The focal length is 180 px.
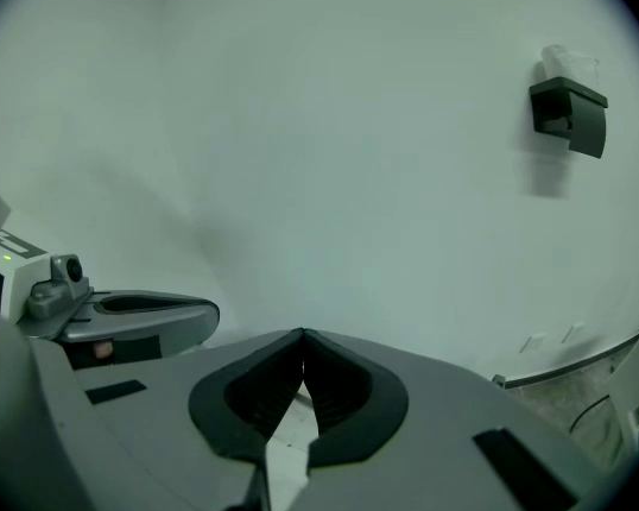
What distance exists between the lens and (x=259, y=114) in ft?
1.169

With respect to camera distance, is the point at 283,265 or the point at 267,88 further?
the point at 283,265

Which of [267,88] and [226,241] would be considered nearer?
[267,88]

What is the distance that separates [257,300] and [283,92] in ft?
2.255

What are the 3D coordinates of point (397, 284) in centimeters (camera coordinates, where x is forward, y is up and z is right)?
(47.3, -8.1, 21.3)

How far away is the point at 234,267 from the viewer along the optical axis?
0.633 metres

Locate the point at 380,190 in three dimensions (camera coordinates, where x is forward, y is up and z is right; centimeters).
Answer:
(37.7, 14.3, 13.8)

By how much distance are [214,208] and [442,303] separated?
0.766 m

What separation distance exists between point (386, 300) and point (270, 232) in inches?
15.56

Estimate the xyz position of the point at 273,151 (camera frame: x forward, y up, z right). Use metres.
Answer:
(0.396, 0.260, -0.112)

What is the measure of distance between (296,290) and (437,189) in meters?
0.492

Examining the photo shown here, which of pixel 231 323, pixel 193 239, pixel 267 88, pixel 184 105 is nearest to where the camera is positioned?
pixel 267 88

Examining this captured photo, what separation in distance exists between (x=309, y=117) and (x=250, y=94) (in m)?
0.180

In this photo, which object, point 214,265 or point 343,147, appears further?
point 214,265

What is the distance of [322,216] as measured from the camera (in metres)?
0.445

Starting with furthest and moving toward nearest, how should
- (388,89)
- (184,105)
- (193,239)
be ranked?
(193,239), (184,105), (388,89)

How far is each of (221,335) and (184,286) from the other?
12.03 inches

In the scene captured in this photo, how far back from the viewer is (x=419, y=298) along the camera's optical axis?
473mm

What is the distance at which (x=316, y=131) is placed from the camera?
34.9cm

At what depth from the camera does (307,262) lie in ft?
1.722

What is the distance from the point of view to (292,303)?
0.628 meters

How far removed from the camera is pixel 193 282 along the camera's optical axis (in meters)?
0.592

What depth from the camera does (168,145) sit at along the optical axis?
0.437 meters
